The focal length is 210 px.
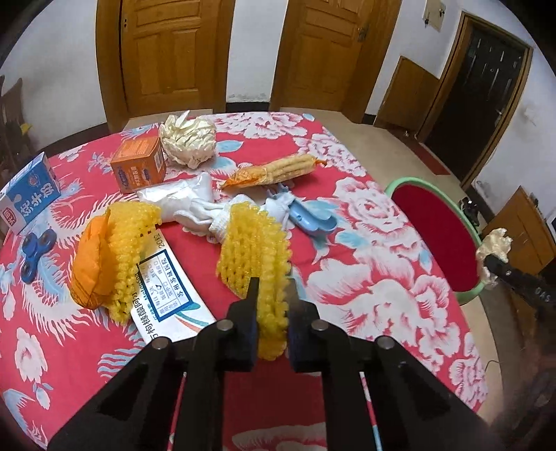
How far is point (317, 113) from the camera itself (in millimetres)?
1807

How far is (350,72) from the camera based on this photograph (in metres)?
1.593

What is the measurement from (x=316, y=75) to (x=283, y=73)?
460 mm

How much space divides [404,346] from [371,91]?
216.3 cm

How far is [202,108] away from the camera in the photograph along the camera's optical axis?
5.051ft

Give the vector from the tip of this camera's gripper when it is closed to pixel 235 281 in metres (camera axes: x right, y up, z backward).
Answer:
(-0.027, 0.000, -0.011)

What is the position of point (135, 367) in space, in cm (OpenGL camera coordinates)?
(-4.8, -4.7, -5.0)

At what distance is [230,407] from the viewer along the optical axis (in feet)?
0.330

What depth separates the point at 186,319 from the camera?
115mm

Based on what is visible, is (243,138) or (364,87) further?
(364,87)

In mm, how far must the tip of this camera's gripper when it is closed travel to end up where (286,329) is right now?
46

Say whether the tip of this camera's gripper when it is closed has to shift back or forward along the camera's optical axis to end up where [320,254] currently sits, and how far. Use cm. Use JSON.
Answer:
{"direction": "forward", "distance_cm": 5.1}

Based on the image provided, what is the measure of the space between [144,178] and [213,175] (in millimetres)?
77

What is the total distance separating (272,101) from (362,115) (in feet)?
3.064

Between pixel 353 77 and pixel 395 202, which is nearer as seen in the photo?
pixel 395 202

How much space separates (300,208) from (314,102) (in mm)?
2062

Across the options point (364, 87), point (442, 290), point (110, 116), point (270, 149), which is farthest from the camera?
point (364, 87)

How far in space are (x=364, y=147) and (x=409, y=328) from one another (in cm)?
169.0

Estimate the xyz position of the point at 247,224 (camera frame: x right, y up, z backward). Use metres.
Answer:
(-0.017, 0.003, -0.127)

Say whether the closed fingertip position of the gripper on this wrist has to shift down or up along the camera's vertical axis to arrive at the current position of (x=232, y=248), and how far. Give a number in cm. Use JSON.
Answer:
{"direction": "up", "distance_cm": 2.3}

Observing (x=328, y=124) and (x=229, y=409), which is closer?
(x=229, y=409)

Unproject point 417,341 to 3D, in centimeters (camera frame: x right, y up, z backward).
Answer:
(12.5, -9.8, -13.8)

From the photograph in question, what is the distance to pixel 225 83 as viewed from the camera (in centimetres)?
127.1

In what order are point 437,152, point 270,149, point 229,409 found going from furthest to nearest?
point 437,152, point 270,149, point 229,409

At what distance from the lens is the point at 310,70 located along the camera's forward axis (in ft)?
4.960

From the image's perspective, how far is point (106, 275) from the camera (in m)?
0.095

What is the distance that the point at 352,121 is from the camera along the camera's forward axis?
6.116 feet
